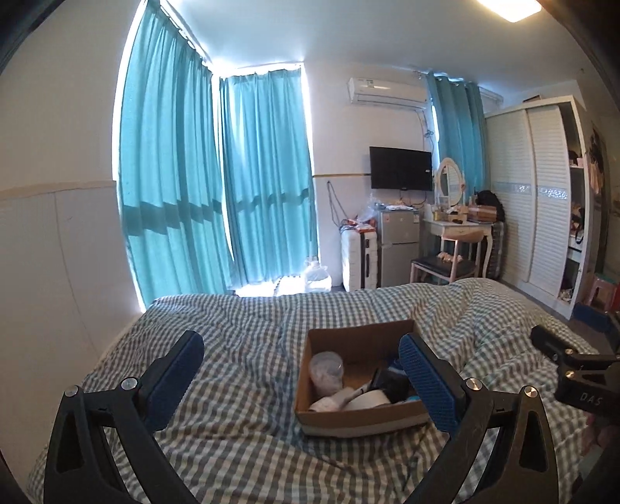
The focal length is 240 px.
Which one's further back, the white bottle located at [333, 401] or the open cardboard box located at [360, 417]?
It's the white bottle.
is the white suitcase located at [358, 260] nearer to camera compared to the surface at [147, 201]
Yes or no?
No
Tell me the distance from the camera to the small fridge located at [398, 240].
It's about 6.8 feet away.
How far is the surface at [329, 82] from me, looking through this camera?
6.4 feet, roughly.
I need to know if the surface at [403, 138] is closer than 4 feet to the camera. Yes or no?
No
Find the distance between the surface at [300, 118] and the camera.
It's about 7.1 feet away.
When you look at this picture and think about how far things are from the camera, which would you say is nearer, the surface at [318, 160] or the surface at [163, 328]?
Looks like the surface at [163, 328].
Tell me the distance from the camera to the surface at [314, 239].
About 8.3 feet.
